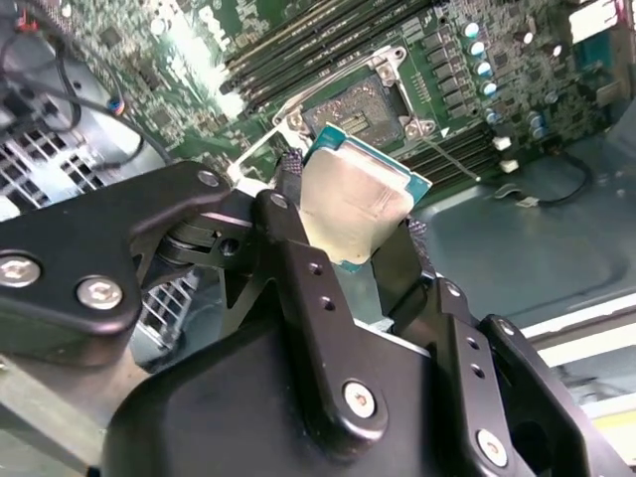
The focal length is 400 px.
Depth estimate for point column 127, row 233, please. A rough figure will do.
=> 7 centimeters
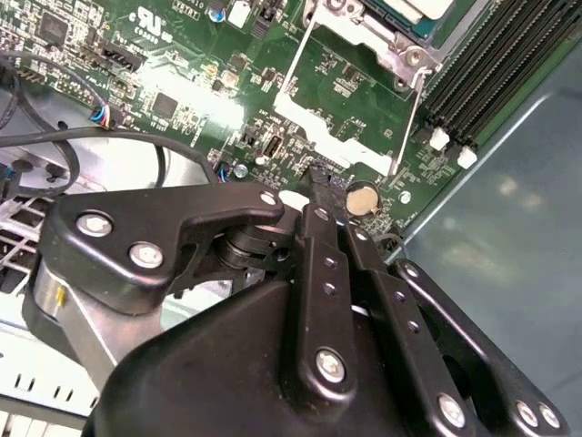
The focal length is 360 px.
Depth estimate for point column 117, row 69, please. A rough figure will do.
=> 18 centimeters
